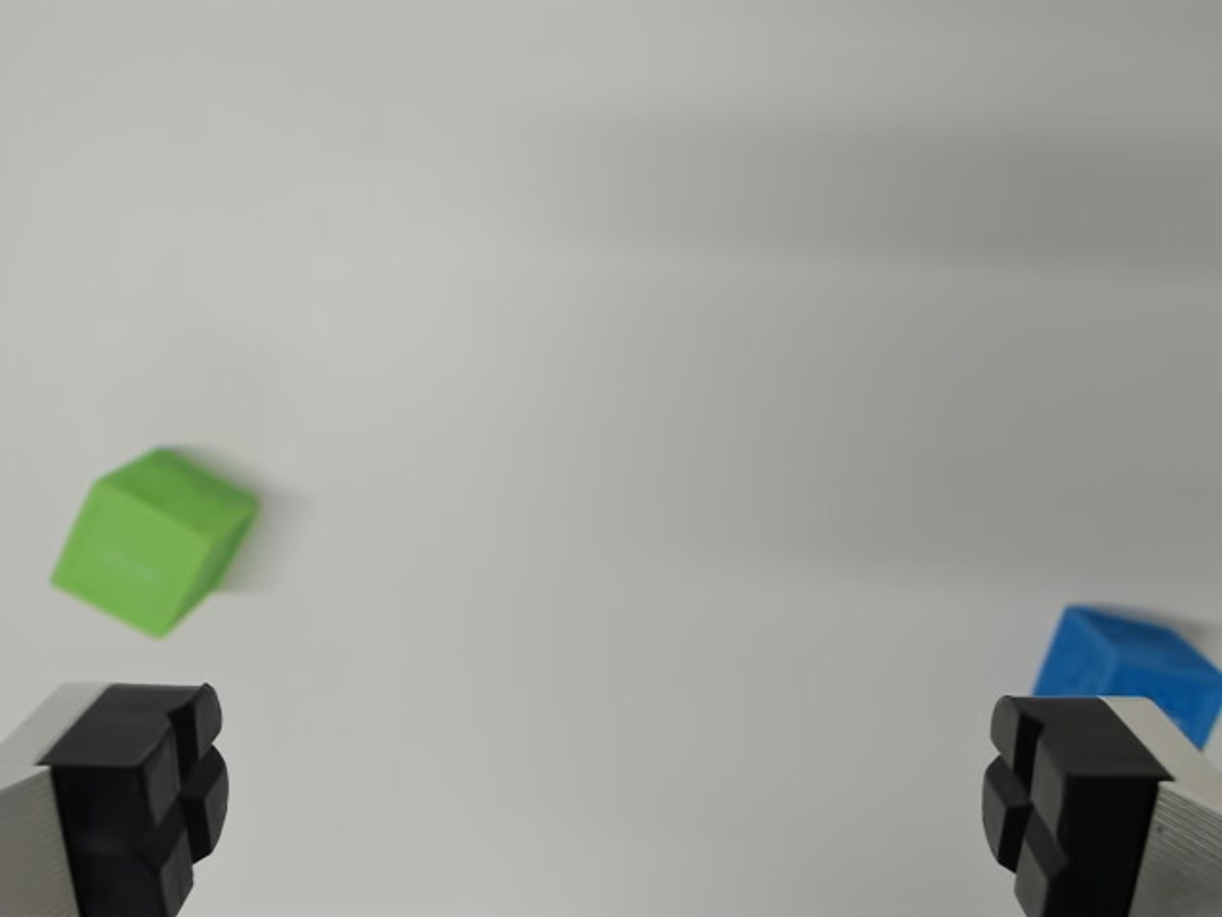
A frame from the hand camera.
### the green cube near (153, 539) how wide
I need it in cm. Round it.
7 cm.

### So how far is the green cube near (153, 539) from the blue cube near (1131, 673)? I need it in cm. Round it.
42 cm.

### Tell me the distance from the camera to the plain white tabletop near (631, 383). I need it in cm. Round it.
44 cm.

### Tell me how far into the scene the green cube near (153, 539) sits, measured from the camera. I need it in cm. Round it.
41 cm.

